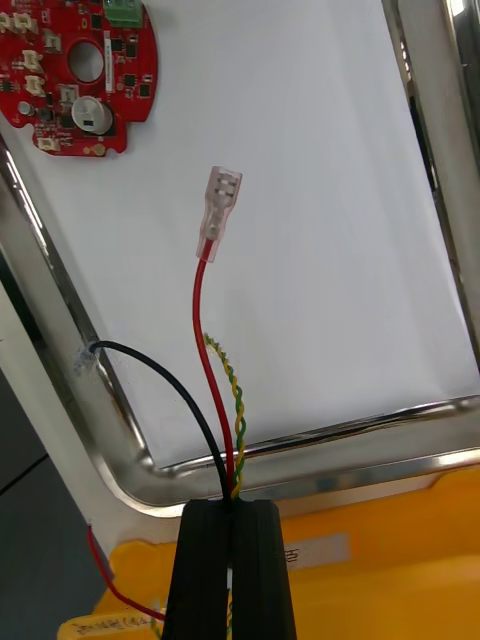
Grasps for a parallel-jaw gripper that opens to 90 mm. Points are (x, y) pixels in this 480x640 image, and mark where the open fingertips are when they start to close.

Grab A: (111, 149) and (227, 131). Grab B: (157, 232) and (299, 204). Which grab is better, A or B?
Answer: B

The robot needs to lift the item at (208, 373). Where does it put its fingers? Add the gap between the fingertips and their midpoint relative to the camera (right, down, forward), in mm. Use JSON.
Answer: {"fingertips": [[171, 214], [244, 281]], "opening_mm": 44, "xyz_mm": [-10, -32, 176]}

